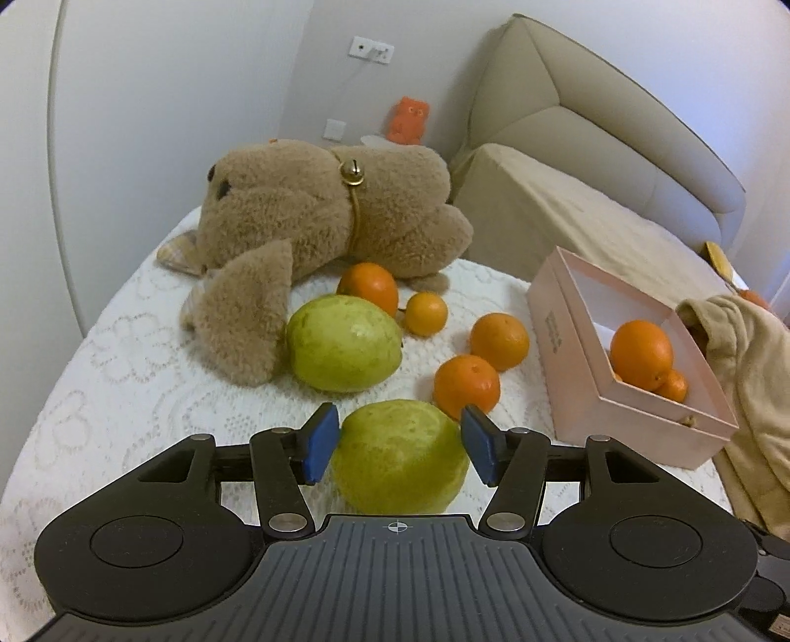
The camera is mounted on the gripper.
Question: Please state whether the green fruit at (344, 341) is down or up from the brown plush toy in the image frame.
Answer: down

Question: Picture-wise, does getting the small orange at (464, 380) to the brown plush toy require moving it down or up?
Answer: up

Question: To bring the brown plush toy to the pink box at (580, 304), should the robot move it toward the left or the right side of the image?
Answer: right

